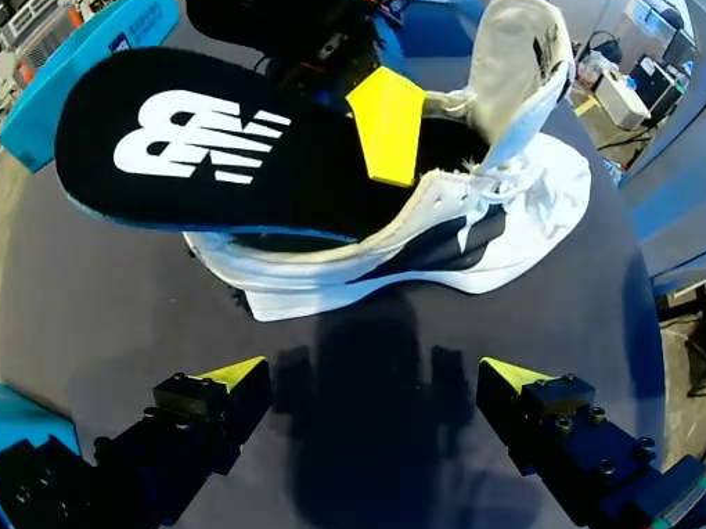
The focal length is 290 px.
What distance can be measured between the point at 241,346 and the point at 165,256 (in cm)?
10.8

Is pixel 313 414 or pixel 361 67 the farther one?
pixel 313 414

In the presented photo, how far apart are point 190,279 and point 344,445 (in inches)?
6.72

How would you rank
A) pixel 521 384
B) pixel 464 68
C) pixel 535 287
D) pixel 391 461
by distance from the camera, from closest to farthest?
pixel 521 384
pixel 391 461
pixel 535 287
pixel 464 68

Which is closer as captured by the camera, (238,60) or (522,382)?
(522,382)

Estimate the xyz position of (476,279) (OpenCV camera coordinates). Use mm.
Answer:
(84, 10, 186)

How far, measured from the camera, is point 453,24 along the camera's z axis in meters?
0.32

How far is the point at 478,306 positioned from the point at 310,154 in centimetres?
16.4

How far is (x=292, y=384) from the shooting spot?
187 millimetres

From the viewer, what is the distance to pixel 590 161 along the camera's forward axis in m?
0.24

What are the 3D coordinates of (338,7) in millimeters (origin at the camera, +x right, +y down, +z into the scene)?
(-10, -120, 98)

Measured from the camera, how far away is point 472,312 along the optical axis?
0.20m

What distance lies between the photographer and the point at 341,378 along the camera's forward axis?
187 mm

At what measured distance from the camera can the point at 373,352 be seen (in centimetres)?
19.1

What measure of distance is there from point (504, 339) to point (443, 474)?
0.11m

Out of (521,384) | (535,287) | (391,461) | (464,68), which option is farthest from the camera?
(464,68)

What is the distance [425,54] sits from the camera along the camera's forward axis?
29.0cm

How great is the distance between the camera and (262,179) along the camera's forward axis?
78 millimetres

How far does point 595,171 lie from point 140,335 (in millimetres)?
485

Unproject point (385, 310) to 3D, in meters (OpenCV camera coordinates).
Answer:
(0.022, 0.032, 0.200)

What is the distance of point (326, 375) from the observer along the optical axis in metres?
0.19

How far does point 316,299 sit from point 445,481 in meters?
0.16

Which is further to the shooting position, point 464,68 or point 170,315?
point 464,68
